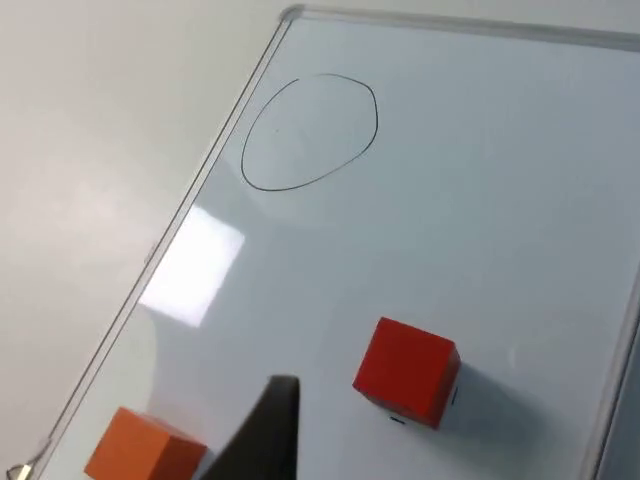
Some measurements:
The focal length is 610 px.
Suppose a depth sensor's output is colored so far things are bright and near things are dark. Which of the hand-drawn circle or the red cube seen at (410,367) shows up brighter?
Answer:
the hand-drawn circle
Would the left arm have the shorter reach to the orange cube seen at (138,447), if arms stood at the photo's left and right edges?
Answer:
yes
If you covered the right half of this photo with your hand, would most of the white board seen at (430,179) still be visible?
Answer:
no
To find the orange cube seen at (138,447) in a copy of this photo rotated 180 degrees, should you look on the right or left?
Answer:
right
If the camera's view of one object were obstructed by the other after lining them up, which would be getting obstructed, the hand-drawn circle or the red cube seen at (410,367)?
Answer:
the hand-drawn circle
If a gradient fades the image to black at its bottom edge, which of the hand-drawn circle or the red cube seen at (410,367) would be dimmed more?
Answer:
the red cube
